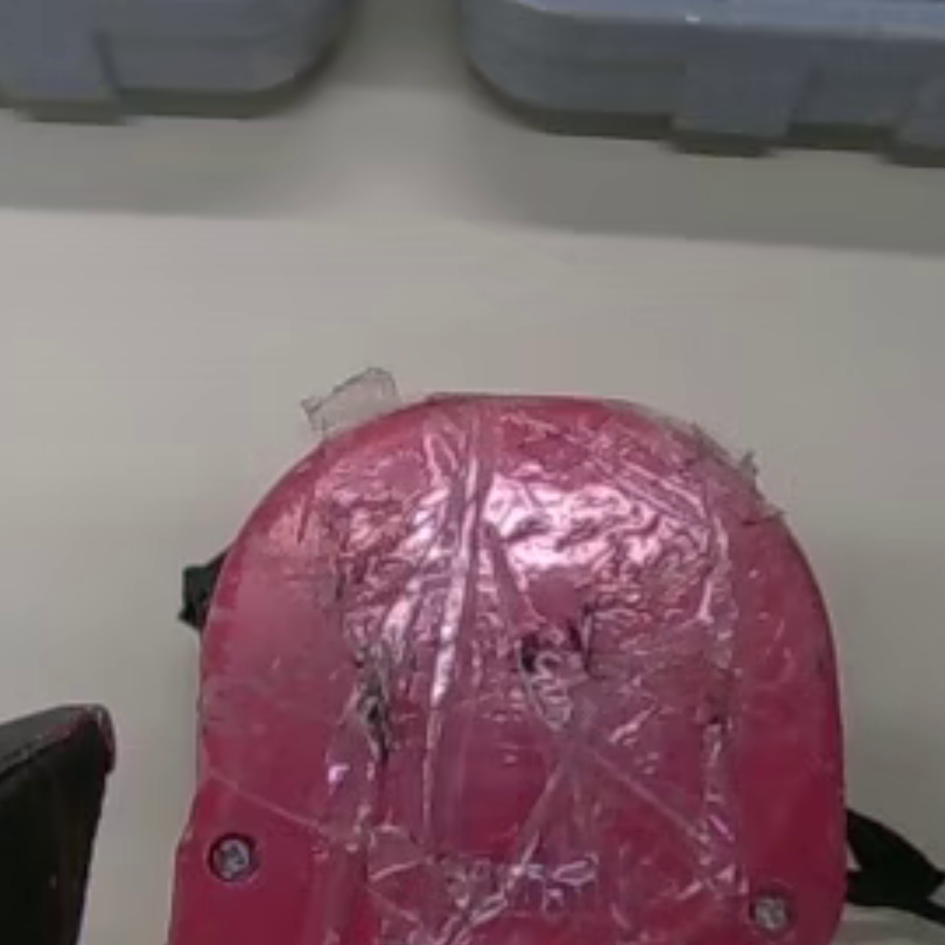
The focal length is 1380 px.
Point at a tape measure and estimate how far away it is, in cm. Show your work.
Pixel: (516, 701)
Endpoints: (201, 705), (834, 705)
Size in pixels = 834 - 201 = 633 px
True size ≈ 5.6 cm
Depth = focal length × true size / size in pixels = 1380 × 5.6 / 633 = 12.2 cm
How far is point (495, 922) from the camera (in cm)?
11.5
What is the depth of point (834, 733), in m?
0.123
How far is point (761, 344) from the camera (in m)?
0.151
